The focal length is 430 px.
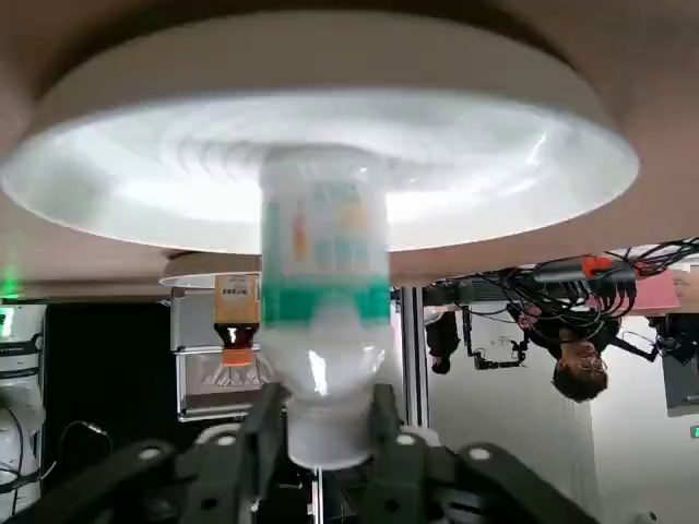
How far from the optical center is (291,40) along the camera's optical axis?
0.219 feet

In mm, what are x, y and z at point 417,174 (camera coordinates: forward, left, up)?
(157, -25, 35)

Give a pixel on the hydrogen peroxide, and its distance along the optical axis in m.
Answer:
(323, 287), 0.128 m

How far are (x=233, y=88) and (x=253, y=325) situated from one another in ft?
1.191

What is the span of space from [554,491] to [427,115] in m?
0.094

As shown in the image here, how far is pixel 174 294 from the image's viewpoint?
74.3cm

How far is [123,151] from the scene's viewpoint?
0.126 metres

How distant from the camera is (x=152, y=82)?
0.228 ft

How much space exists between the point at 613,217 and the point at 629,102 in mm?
185

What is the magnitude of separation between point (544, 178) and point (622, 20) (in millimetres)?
75

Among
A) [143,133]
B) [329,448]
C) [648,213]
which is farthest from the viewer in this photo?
[648,213]

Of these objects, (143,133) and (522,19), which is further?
(143,133)

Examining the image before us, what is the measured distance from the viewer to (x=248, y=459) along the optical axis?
0.353 ft

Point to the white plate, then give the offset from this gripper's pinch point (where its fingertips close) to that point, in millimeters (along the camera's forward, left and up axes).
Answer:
[480,143], offset (-26, -48, 89)

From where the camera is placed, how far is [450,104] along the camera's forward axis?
71 mm

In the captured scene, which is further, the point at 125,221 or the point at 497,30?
the point at 125,221

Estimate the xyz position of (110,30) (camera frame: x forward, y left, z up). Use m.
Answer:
(0.076, 0.043, 0.043)

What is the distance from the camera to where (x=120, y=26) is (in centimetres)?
7.5

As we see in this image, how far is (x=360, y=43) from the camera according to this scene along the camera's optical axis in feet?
0.220
